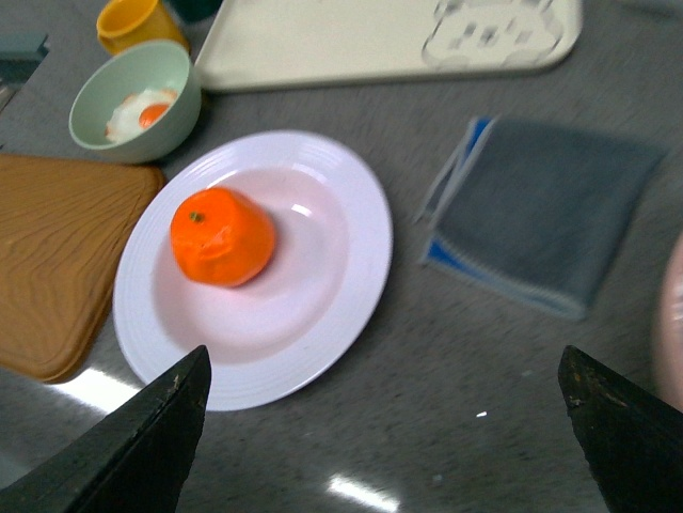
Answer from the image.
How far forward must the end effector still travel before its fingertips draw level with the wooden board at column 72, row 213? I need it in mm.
312 millimeters

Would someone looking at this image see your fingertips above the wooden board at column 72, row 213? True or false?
false

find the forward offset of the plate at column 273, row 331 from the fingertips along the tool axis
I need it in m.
0.167 meters

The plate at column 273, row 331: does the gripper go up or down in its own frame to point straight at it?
down

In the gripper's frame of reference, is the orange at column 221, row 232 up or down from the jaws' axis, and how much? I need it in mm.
61 millimeters down

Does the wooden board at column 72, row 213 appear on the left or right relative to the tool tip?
left

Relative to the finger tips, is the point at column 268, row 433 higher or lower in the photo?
lower

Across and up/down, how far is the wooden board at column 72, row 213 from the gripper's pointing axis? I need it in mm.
279 millimeters to the left, 99 millimeters down

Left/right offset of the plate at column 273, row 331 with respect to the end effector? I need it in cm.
5.8 centimeters to the left

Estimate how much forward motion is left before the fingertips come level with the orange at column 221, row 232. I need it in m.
0.191 meters

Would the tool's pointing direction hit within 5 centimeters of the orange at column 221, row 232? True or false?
false

